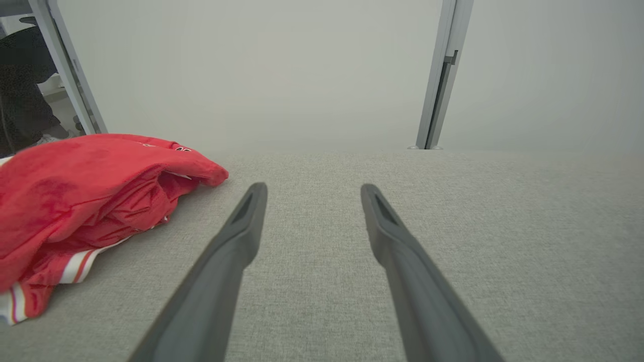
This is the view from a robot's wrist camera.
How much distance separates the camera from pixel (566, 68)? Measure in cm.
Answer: Seen from the camera, pixel (566, 68) lies at a depth of 59.5cm.
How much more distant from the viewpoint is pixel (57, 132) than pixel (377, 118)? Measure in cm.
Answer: Seen from the camera, pixel (57, 132) lies further off than pixel (377, 118) by about 51.0cm.
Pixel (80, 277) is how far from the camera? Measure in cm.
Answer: Pixel (80, 277) is at a depth of 20.4cm.
